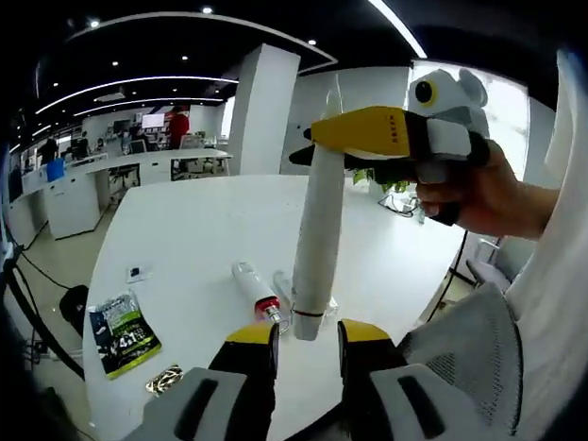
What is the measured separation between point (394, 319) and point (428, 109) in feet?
1.108

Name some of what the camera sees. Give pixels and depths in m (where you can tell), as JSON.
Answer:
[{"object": "green packet", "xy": [125, 332]}, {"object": "white tube", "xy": [318, 214], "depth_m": 0.111}, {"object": "red band", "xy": [266, 303]}]

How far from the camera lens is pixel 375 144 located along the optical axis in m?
0.083

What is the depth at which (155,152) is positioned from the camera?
8.051 feet

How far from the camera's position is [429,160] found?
96mm

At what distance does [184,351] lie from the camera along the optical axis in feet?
0.652

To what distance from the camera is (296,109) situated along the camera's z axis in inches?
136.03

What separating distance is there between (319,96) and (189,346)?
12.294 ft

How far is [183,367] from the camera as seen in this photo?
17.5cm

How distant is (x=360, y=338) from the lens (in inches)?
3.10

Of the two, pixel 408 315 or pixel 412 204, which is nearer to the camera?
pixel 408 315

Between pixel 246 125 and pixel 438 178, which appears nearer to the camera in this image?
pixel 438 178

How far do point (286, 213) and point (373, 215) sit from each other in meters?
0.406

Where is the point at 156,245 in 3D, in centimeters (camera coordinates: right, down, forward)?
(-34.6, 5.5, 41.0)

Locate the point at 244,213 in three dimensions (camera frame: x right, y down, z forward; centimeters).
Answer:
(-16.5, -2.3, 65.8)

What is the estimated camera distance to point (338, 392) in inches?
6.93

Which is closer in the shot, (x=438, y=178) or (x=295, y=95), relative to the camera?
(x=438, y=178)

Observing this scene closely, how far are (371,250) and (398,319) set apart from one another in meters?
0.260
